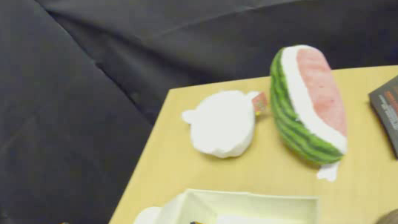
The depth of the pale cream plastic storage box at (248, 214) exceeds that of the point at (263, 199) by 10 centimetres.
distance from the point at (0, 35) to the pale cream plastic storage box at (248, 214) is roughly 91 centimetres
Measured point to point, the point at (275, 201) and the point at (140, 178) are 39 centimetres apart.
The z-distance from the camera to the point at (169, 145) is 63 centimetres.
The point at (292, 85) has a depth from the camera of 42 centimetres.
The front-to-back separation from the point at (304, 58) back to the point at (0, 35) is 8 centimetres.
In the real scene, the point at (304, 58) and the point at (292, 85) are separated by 10 centimetres, point to point.
The range from the camera to the point at (275, 201) is 29 centimetres.
